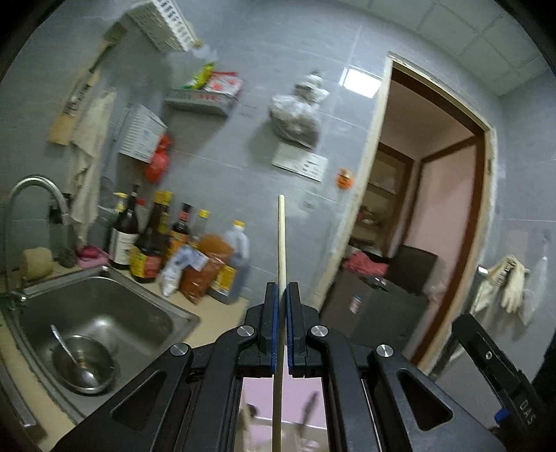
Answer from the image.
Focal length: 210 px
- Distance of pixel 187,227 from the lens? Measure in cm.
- 68.0 centimetres.
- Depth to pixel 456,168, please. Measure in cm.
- 113.2 centimetres.
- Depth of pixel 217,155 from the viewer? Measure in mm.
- 695 millimetres.
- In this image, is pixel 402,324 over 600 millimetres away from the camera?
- Yes.
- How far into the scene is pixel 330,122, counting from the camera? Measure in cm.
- 66.9 centimetres.
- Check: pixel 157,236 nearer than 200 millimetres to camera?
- No.
